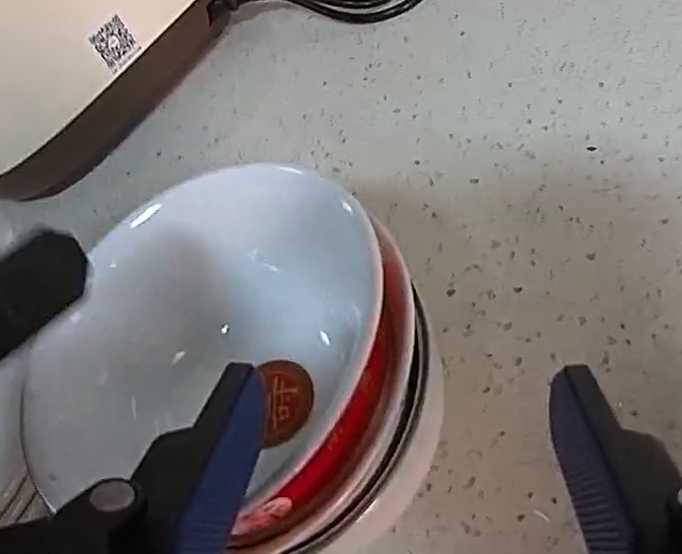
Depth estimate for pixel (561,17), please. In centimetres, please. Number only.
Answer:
28
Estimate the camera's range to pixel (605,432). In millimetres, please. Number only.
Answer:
90
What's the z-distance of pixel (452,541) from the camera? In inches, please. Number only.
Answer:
7
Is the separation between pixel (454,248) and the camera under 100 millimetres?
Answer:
nope
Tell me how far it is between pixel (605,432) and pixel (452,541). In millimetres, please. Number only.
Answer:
92
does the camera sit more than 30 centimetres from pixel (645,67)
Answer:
nope
